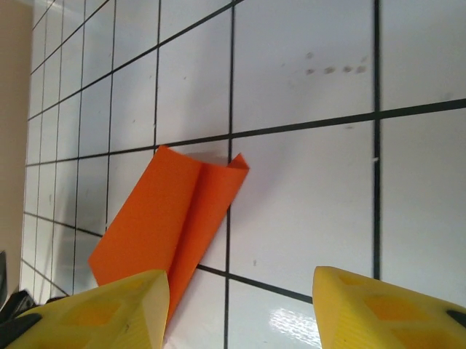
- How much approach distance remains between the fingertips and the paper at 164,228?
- 93 millimeters
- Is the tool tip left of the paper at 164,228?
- No
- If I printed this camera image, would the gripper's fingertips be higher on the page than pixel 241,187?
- No
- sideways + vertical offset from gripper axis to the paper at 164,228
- 50 millimeters left; 48 millimeters down
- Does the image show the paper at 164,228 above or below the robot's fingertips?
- Above
